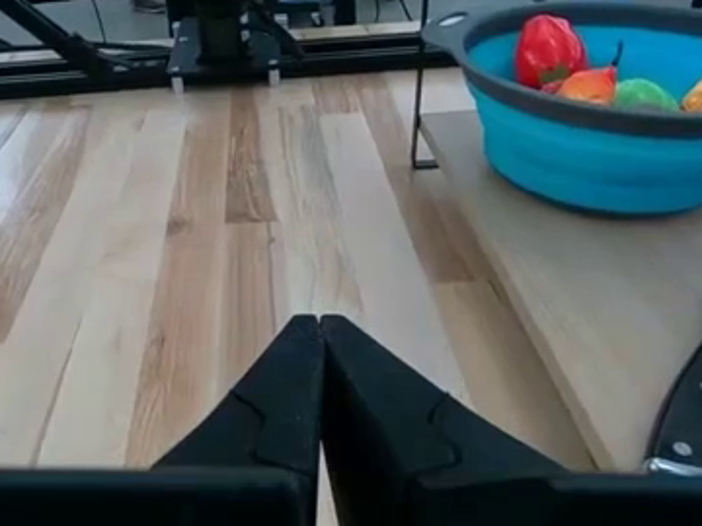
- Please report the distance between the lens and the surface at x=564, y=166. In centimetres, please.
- around 37 centimetres
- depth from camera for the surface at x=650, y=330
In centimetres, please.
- around 32 centimetres
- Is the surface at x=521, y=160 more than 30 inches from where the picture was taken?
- no
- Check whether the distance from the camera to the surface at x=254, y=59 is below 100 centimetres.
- yes
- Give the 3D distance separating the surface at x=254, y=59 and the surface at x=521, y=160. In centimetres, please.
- around 39 centimetres
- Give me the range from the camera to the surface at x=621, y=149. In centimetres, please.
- around 34 centimetres
